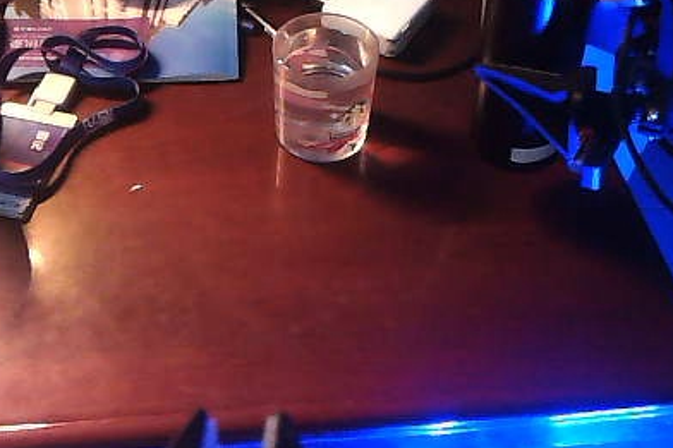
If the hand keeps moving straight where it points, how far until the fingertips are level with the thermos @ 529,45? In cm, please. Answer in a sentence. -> The thermos @ 529,45 is 36.3 cm ahead.
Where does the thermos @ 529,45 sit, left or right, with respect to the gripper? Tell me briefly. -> Right, judging by the image.
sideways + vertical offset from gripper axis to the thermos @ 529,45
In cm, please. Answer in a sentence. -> Move 13.3 cm to the right and 11.0 cm down.
